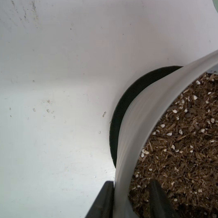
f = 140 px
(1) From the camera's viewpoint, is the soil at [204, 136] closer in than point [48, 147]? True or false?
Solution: True.
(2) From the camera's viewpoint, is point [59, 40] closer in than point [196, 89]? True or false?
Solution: False.
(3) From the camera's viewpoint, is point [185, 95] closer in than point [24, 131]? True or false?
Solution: True.
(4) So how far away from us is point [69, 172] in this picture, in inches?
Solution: 10
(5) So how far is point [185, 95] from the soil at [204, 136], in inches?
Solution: 2
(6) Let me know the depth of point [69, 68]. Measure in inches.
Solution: 10
